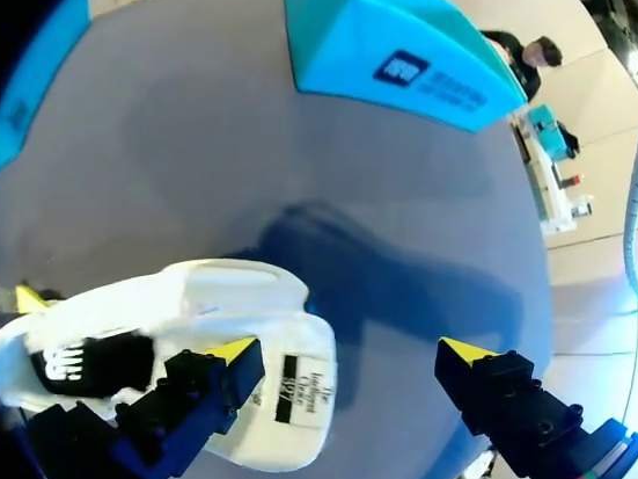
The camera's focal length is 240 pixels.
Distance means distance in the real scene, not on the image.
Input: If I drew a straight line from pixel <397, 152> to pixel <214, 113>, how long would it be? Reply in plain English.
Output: Just about 0.223 m.
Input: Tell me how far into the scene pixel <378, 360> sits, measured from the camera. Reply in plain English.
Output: 0.224 m, roughly.
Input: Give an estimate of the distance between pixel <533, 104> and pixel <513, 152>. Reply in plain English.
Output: Somewhere around 1.105 m.
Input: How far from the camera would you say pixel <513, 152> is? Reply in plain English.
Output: It's roughly 0.479 m from the lens.
